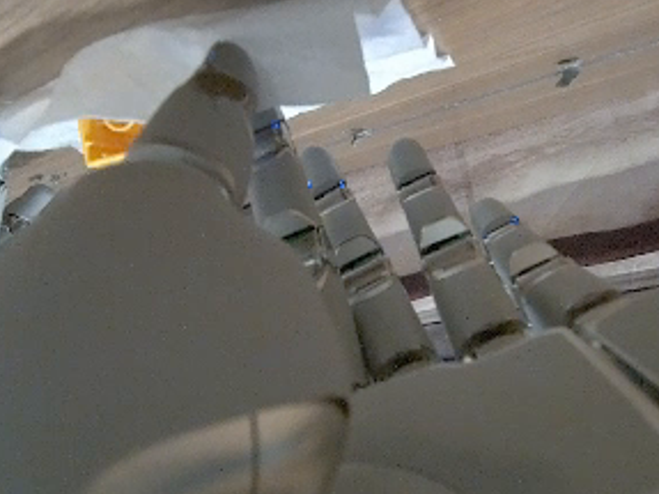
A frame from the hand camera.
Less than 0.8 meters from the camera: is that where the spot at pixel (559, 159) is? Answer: Yes
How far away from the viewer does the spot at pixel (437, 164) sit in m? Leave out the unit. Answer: 0.691
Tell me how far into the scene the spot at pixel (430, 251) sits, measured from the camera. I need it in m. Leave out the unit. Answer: 0.133
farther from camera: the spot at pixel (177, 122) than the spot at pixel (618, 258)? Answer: No
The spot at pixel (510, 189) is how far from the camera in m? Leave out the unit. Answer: 0.646
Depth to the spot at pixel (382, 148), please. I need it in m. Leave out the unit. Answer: 0.563
